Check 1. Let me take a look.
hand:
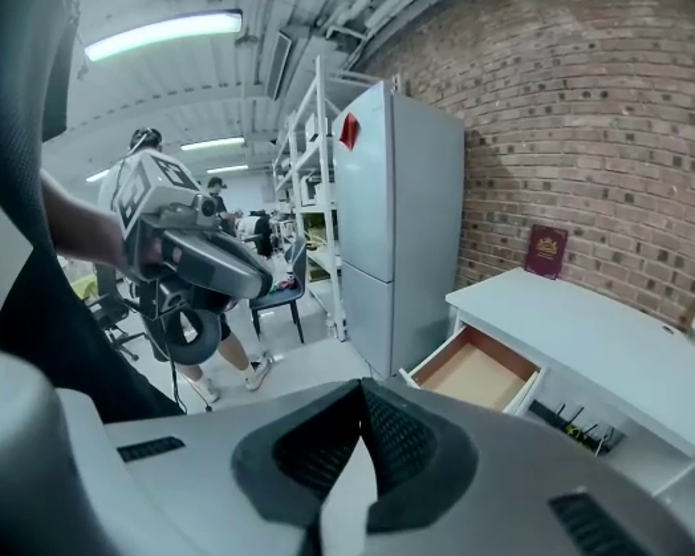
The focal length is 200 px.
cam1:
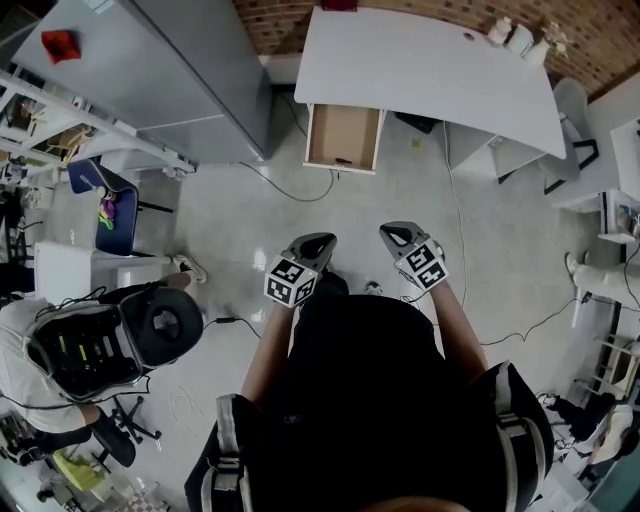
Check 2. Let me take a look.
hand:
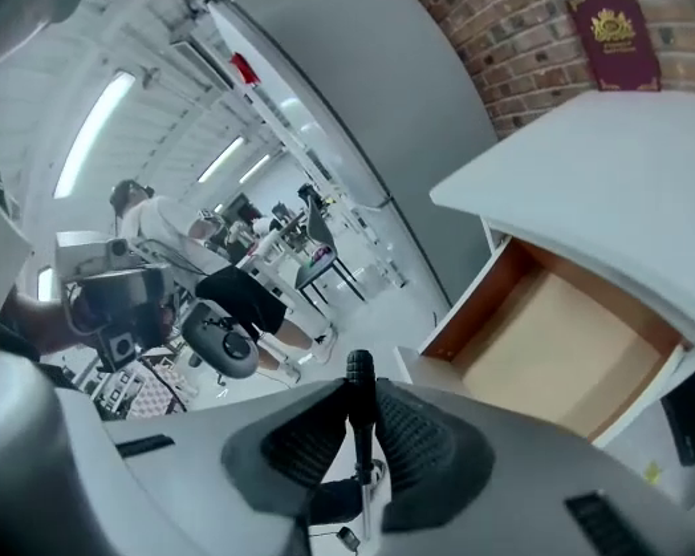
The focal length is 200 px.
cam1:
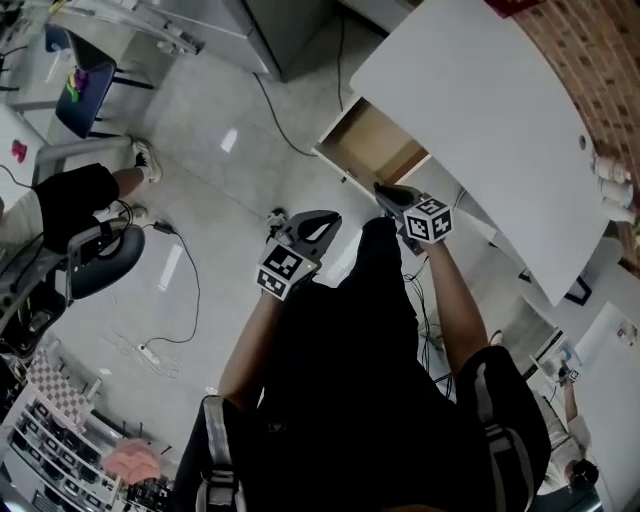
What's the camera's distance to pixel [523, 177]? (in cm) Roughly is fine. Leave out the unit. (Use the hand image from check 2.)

18

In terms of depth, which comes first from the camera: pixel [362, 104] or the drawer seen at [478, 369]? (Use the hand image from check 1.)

drawer seen at [478, 369]

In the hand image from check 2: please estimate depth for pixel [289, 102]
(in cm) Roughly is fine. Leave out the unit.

52

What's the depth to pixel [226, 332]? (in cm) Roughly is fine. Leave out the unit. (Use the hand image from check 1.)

99

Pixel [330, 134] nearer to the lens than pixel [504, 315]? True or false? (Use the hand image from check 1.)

False.

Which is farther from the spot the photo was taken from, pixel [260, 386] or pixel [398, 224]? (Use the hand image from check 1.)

pixel [260, 386]

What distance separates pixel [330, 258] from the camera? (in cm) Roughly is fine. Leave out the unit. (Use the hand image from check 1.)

137

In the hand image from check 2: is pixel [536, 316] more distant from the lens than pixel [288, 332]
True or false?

False.

